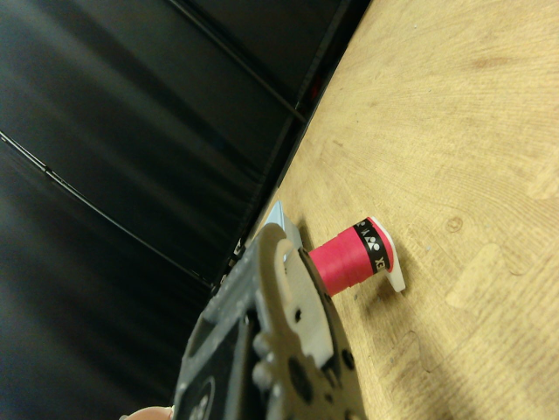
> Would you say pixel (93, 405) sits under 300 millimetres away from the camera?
no
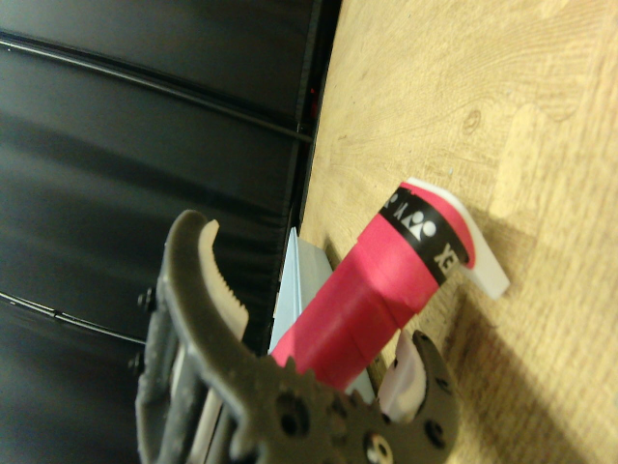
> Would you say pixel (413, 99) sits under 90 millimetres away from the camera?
no
